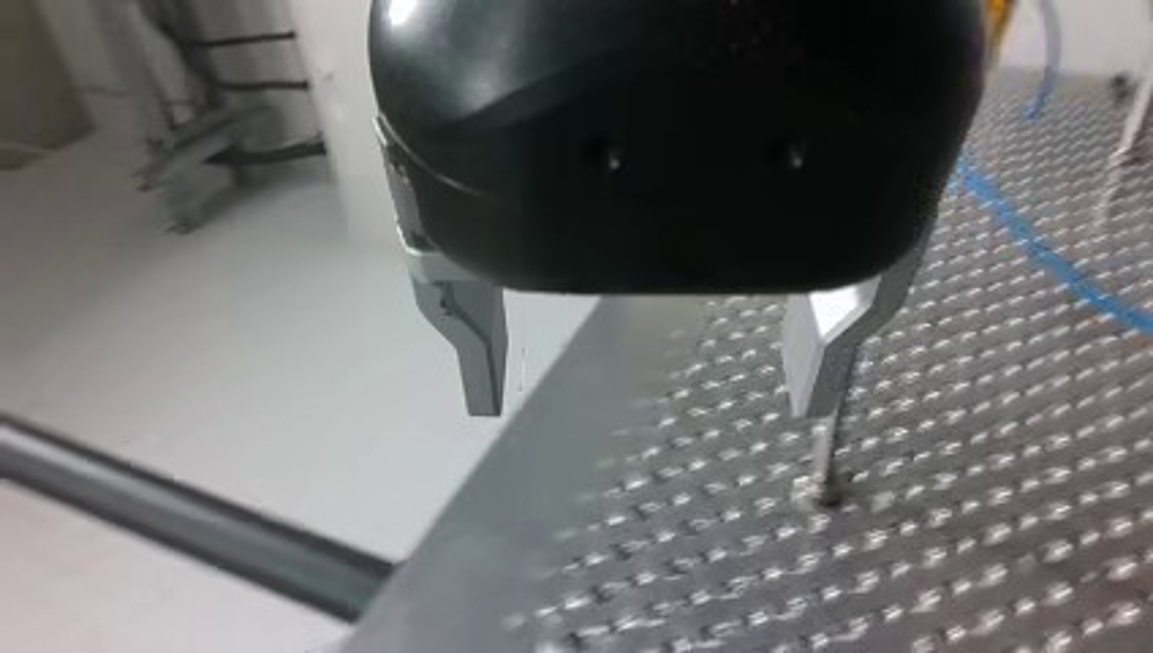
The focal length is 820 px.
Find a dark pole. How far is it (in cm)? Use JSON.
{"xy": [319, 572], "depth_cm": 33.9}
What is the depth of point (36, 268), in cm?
183.6
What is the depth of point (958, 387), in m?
0.37
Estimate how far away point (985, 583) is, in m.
0.29
